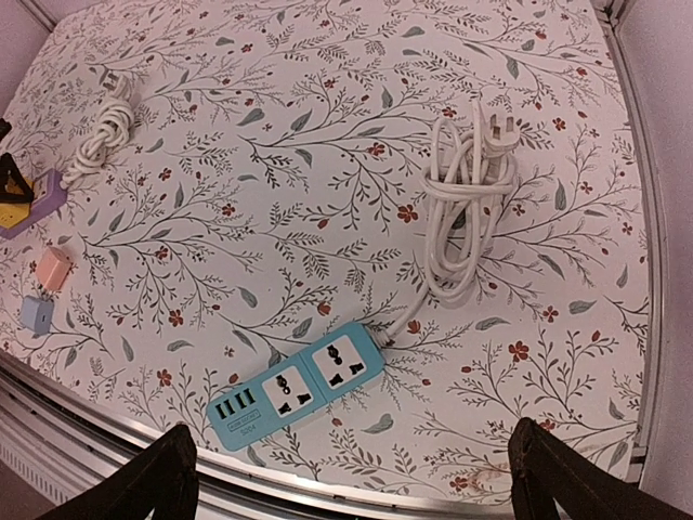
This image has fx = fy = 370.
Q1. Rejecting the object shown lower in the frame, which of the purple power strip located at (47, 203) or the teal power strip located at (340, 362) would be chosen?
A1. the purple power strip

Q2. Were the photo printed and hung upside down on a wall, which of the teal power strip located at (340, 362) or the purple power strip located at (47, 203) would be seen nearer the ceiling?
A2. the teal power strip

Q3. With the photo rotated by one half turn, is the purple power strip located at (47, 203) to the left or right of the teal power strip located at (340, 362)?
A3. right

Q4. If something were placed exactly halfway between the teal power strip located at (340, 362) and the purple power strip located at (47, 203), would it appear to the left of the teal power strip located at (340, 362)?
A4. yes

